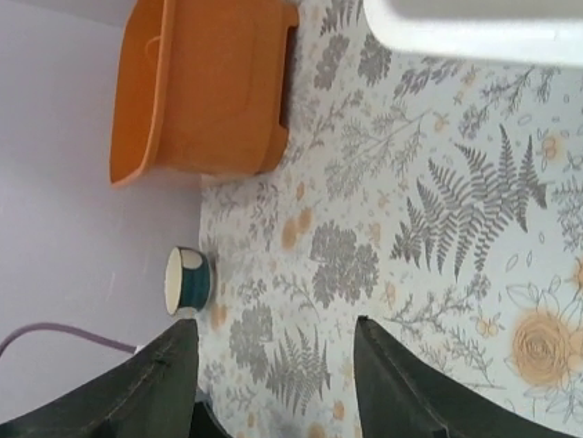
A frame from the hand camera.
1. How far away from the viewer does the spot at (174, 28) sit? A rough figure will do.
60 cm.
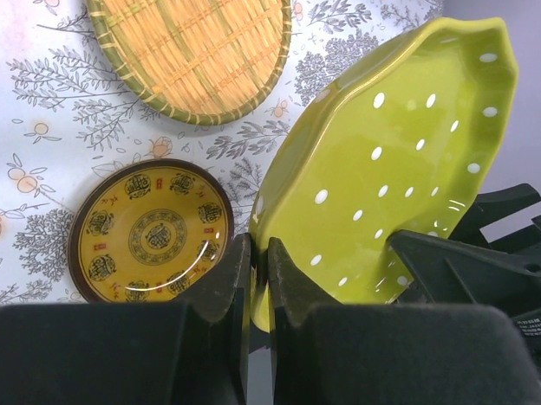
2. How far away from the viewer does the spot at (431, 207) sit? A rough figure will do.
24 cm.
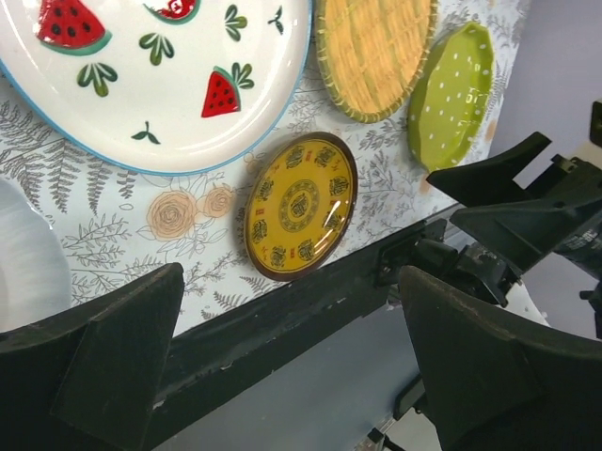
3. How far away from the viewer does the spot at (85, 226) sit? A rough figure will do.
24 cm.
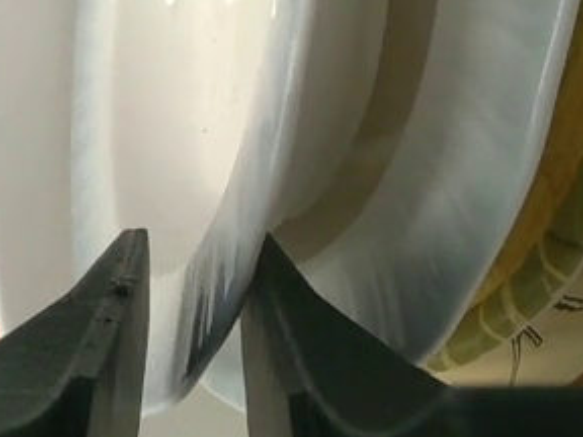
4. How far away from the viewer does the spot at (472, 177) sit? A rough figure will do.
12 cm.
